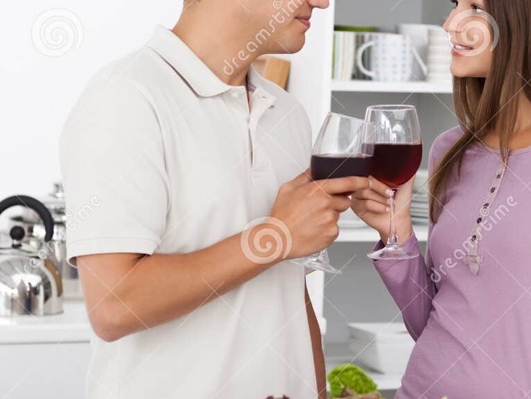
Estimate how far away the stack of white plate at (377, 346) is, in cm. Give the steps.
Endpoints: (348, 343), (415, 343)
Physical size: about 12.3 cm
Size in pixels = 415 - 348 = 67 px
Focal length: about 3000 px
Distance from the camera = focal length * physical size / size in pixels = 3000 * 12.3 / 67 = 550.7 cm
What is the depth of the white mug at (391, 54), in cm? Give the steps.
Endpoints: (356, 62), (424, 62)
Physical size: about 12.7 cm
Size in pixels = 424 - 356 = 68 px
Distance from the camera = focal length * physical size / size in pixels = 3000 * 12.7 / 68 = 560.3 cm
